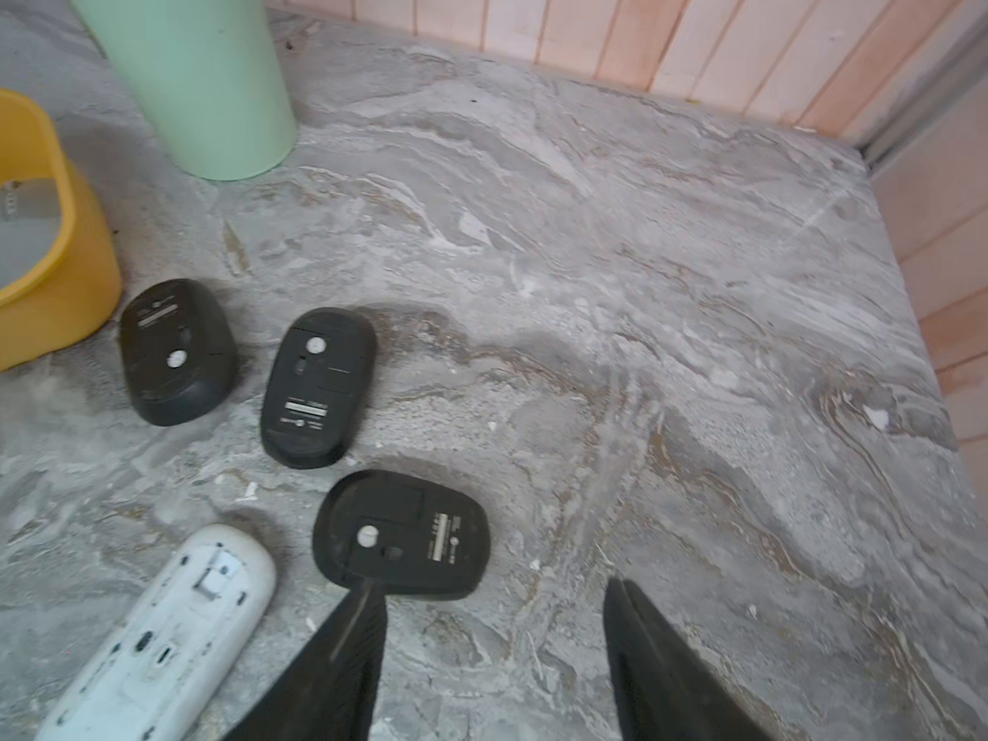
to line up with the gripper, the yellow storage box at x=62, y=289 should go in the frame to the right.
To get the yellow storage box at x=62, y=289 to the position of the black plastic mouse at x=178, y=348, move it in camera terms 62 millimeters to the right, 32 millimeters down and 8 millimeters forward.
